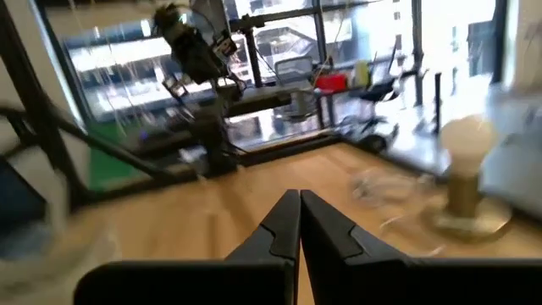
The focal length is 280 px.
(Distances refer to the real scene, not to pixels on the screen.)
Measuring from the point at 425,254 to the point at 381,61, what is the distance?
4450mm

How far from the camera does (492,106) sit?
3823 millimetres

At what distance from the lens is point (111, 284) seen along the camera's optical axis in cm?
3.6

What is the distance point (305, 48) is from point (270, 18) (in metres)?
0.623

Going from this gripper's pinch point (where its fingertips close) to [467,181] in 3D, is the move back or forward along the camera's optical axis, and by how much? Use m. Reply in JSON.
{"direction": "forward", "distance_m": 0.238}

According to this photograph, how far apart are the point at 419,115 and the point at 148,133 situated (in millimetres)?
3835

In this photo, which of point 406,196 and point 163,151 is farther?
point 163,151

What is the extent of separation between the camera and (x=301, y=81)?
11.326 ft

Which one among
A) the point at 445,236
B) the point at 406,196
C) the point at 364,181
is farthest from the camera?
the point at 364,181

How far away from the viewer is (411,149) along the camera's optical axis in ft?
9.724

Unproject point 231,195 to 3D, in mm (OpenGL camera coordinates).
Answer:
(-100, -94, -617)

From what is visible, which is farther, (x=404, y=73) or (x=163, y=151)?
(x=404, y=73)

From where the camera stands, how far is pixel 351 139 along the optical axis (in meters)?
0.798

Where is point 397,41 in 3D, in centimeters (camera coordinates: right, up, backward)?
(188.1, 172.2, -423.1)

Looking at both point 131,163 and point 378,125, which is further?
point 378,125

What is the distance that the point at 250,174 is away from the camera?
0.723m

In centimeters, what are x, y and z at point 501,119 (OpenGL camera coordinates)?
(272.5, 41.1, -328.6)

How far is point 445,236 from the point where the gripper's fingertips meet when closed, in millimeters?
344

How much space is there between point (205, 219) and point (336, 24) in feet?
13.346

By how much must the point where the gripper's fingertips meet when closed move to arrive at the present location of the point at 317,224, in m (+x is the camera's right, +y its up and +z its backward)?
(0.001, -0.001, 0.032)

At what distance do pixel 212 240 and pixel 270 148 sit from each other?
17.01 inches

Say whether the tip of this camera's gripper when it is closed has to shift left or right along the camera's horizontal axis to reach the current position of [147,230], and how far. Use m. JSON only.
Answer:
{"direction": "left", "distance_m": 0.261}

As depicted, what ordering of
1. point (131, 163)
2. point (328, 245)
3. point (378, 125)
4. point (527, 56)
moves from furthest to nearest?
point (527, 56)
point (378, 125)
point (131, 163)
point (328, 245)

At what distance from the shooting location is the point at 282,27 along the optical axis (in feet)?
12.243

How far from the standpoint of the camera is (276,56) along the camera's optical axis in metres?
3.803

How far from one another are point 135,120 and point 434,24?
4.645m

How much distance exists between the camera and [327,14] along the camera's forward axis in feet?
12.706
